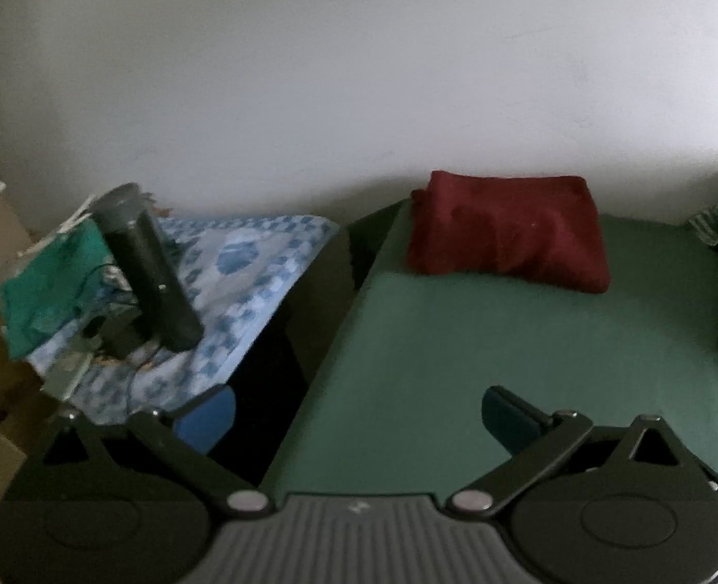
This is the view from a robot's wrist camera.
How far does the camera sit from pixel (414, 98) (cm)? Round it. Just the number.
51
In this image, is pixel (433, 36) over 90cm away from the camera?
No.
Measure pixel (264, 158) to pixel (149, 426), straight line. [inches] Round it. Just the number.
25
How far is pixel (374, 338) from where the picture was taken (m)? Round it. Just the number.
0.38
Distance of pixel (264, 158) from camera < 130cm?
Yes.
